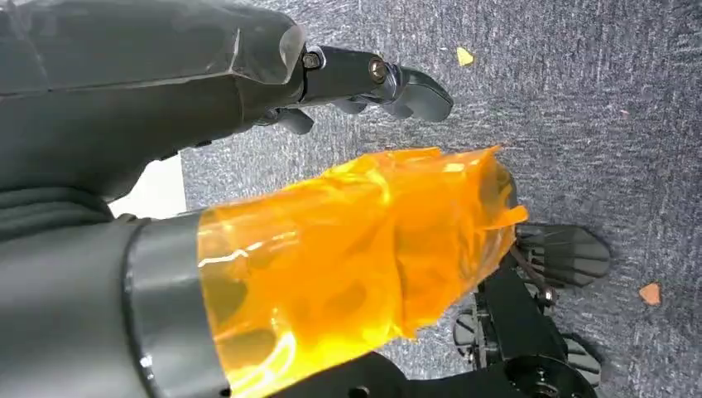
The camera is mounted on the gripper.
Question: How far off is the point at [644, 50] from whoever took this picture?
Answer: 48.0 cm

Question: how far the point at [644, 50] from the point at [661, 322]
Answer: 38.8 cm

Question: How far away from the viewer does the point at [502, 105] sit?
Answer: 60.3 cm

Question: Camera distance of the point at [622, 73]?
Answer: 49.7 cm

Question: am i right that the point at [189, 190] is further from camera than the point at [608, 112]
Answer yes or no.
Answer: yes

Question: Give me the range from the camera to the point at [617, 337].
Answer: 55.9 cm

